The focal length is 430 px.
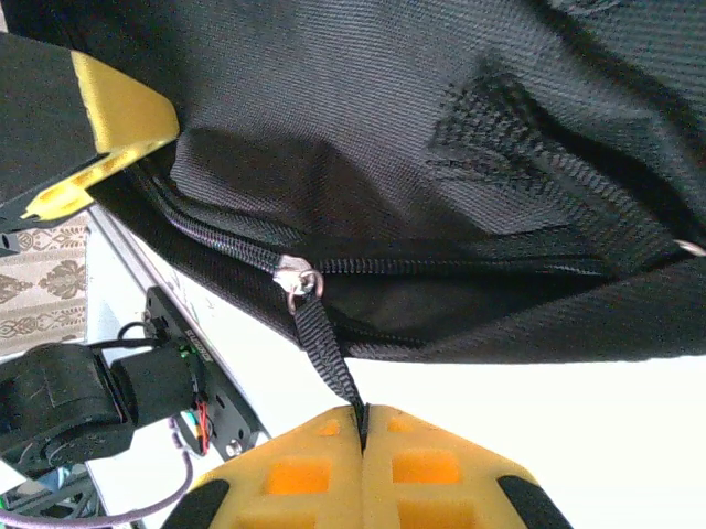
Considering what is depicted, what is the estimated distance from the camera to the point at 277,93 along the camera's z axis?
152 millimetres

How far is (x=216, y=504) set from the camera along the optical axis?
58 mm

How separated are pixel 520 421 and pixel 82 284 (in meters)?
0.650

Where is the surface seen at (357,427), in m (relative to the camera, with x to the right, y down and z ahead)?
(0.000, 0.030, 0.080)

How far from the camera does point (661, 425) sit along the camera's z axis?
15.1 centimetres

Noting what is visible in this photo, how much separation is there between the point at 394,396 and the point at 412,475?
0.170 meters

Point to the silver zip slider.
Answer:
(296, 272)

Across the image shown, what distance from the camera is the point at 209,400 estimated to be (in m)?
0.385

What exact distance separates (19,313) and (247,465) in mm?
690

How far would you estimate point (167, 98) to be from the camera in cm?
17.2

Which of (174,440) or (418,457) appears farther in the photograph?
(174,440)

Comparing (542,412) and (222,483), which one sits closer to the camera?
(222,483)

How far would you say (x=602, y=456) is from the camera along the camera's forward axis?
167 millimetres

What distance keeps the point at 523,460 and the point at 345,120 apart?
0.163 meters

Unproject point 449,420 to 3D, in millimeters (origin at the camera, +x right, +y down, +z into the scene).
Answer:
(47, 78, 215)

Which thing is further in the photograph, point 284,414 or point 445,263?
point 284,414

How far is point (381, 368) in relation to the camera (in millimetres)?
242

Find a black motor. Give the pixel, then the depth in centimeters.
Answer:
[61, 402], 29.7 centimeters

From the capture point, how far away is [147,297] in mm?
447
